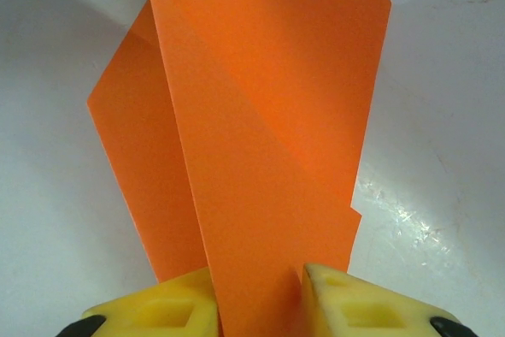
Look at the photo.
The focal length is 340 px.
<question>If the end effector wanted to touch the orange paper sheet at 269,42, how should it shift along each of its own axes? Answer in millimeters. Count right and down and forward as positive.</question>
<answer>[0, -54, 74]</answer>
